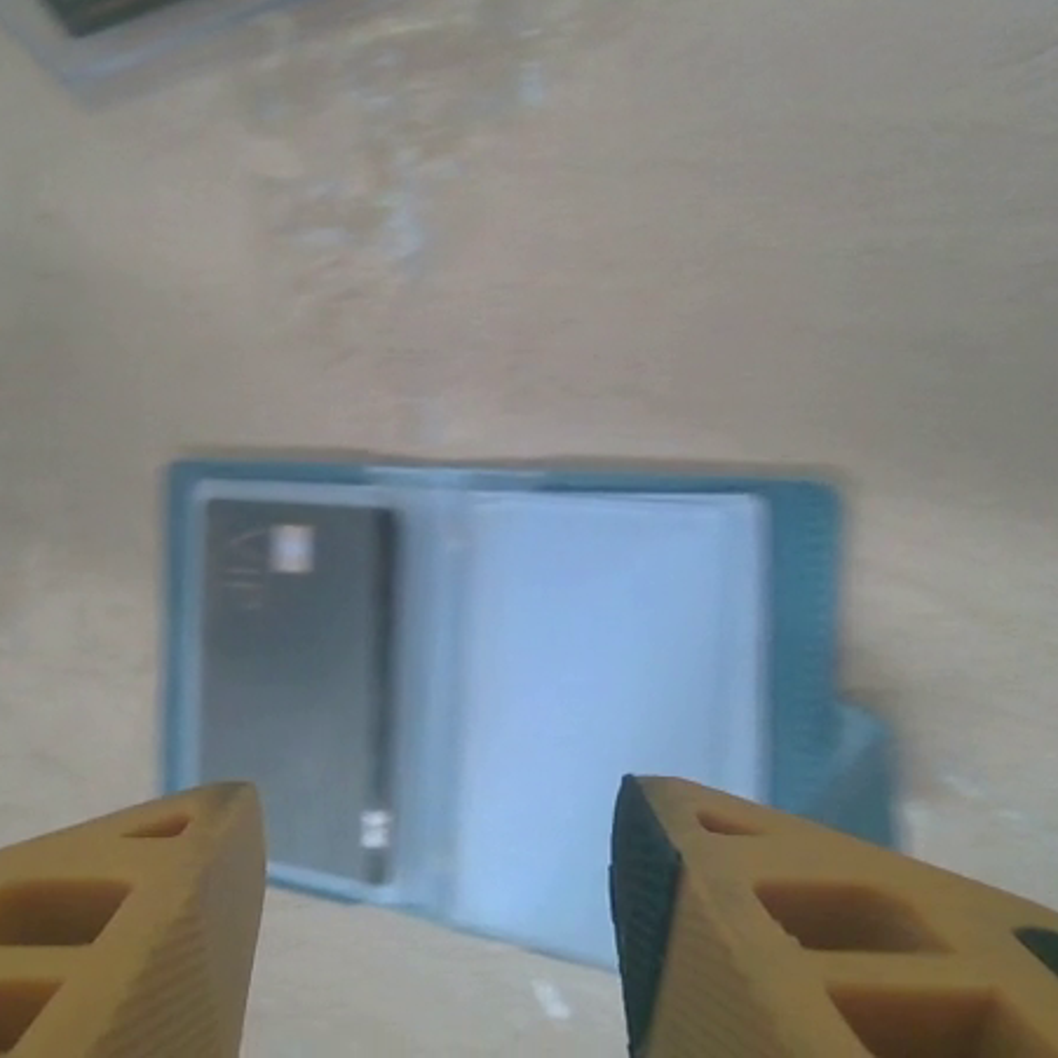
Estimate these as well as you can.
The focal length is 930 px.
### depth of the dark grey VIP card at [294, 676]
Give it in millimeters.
Along the camera's viewing axis, the dark grey VIP card at [294, 676] is 220 millimeters out.

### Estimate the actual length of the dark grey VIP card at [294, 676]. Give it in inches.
The real-world length of the dark grey VIP card at [294, 676] comes to approximately 3.5 inches.

